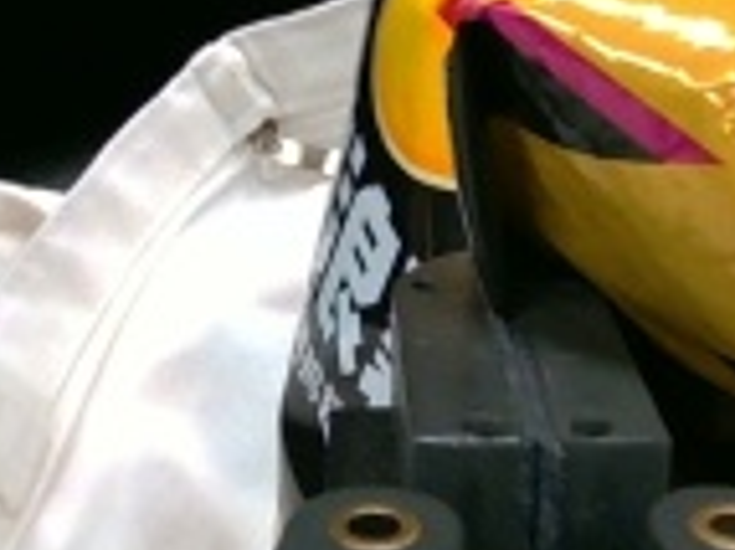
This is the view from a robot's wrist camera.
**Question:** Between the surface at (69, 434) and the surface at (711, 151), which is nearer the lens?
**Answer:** The surface at (711, 151)

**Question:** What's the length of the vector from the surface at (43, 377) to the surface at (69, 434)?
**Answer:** 1.5 cm

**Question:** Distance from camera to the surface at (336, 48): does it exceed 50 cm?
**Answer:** No

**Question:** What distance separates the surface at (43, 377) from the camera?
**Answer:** 26.5 cm

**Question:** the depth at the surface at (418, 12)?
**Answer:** 10.2 cm

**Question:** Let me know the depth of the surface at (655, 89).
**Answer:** 8.5 cm

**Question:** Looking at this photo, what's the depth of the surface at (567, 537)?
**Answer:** 7.8 cm

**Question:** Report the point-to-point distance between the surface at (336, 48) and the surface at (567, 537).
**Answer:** 22.6 cm

